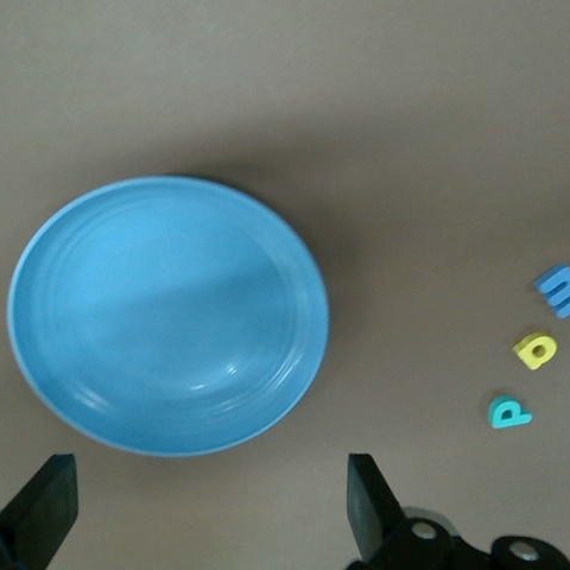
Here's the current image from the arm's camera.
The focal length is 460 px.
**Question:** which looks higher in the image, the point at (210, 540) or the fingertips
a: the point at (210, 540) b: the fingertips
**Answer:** b

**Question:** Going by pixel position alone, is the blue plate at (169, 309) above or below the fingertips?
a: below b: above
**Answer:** b

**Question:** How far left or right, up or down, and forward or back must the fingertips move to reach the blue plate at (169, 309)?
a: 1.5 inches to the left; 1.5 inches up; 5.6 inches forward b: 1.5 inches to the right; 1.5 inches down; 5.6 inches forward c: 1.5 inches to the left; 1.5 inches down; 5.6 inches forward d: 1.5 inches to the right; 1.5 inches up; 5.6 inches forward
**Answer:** a

